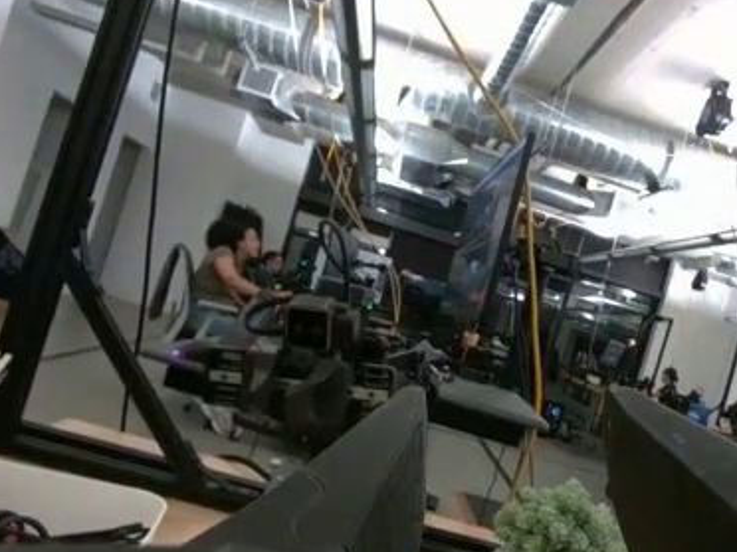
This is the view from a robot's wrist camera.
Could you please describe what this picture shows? It is a tilted view of a workshop or lab with exposed silver ducts, hanging cables, robotic-looking equipment and people in the background, with dark gripper fingers and a pale green, bumpy object in the foreground.
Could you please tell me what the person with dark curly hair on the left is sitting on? The person is sitting on a chair.
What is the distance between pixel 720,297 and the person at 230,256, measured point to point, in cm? 370
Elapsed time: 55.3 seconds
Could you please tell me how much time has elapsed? The elapsed time is 55.3 seconds.
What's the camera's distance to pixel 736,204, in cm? 430
